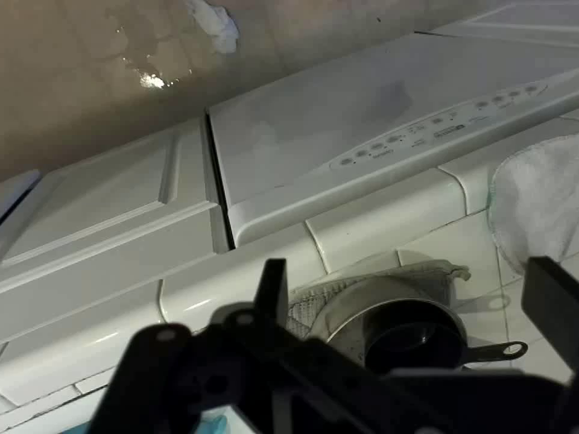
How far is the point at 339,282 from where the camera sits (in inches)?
17.37

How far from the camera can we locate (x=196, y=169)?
0.797m

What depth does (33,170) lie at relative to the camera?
1233 mm

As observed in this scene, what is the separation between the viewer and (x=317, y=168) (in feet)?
1.900

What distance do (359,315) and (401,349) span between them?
8.3 cm

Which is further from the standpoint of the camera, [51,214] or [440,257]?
[51,214]

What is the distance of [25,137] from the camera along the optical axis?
123.9 centimetres

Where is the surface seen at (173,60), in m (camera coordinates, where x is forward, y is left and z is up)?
(1.211, 0.306, 0.417)

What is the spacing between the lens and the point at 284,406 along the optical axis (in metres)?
0.097

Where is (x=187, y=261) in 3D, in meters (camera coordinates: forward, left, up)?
(0.495, 0.110, -0.049)

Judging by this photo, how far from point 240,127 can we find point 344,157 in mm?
408

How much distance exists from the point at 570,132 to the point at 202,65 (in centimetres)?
100.5

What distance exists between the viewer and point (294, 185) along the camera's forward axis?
55.1 centimetres

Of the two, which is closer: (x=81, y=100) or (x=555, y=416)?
(x=555, y=416)

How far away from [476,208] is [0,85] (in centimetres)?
122.1

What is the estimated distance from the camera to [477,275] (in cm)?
47.3

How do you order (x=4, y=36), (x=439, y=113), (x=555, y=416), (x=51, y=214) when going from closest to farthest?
(x=555, y=416) < (x=439, y=113) < (x=51, y=214) < (x=4, y=36)

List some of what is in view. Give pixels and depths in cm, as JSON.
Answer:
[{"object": "pot", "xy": [353, 301], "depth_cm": 42.6}, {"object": "table", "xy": [386, 220], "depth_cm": 42.7}, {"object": "bag", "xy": [307, 314], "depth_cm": 44.8}, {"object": "cloth", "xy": [545, 183], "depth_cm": 42.4}]
